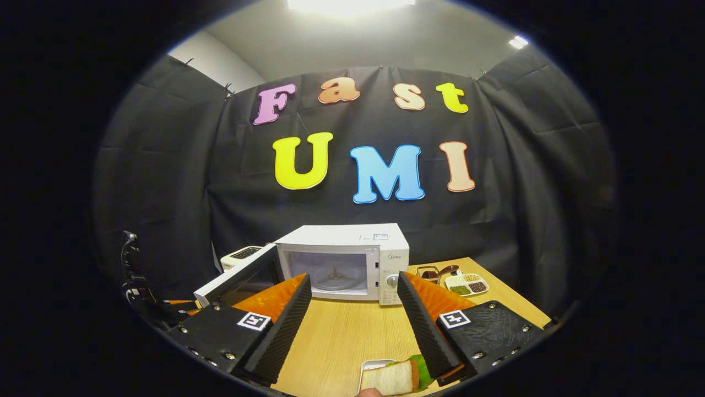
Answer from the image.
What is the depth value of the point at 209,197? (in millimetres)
Estimated at 810 mm.

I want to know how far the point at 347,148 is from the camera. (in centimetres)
About 82.8 cm from the camera.

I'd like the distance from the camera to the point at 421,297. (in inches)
The camera is 4.0 in from the point at 421,297.

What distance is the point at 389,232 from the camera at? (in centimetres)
It's roughly 59.7 cm from the lens.

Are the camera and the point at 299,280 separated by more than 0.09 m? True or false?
True

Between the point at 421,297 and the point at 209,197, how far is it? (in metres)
About 1.170 m.

